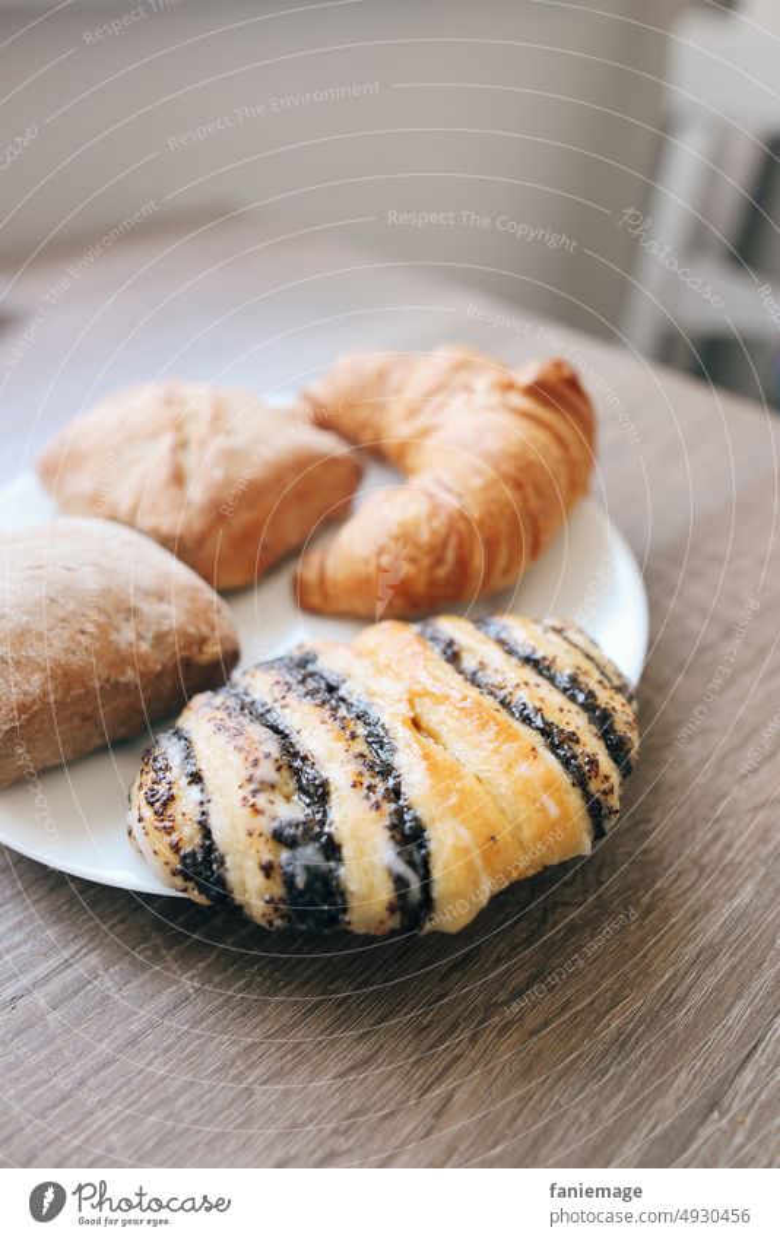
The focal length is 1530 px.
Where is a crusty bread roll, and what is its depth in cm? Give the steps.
Pixel: (202, 473)
Opposite edges: (47, 450), (348, 497)
Span in the image = sqrt((348 - 47)^2 + (497 - 450)^2) = 305 px
True span: about 9.5 cm
Depth = focal length * true span / span in the image = 1530 * 9.5 / 305 = 47.7 cm
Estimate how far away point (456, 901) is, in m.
0.36
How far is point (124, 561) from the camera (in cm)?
41.9
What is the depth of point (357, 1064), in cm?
36.1
